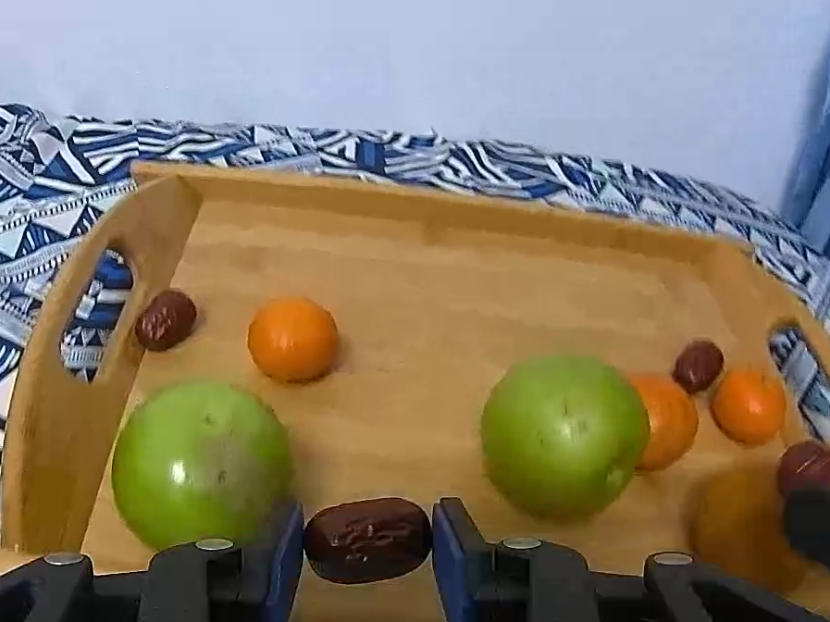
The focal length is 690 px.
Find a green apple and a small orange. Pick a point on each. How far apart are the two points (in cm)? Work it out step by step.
Green apple: pixel (203, 458), depth ≈ 18.2 cm
Small orange: pixel (291, 337), depth ≈ 26.3 cm
Difference in the image plane ≈ 3.7 cm
Depth difference = 26.3 − 18.2 = 8.1 cm
Straight-line distance = √(difference in the image plane² + depth difference²) = √(3.7² + 8.1²) = 8.9 cm
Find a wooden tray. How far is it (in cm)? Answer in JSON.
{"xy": [439, 292], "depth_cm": 33.4}
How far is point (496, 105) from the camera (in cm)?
54.7
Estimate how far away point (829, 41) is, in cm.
50.4
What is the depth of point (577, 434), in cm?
21.1
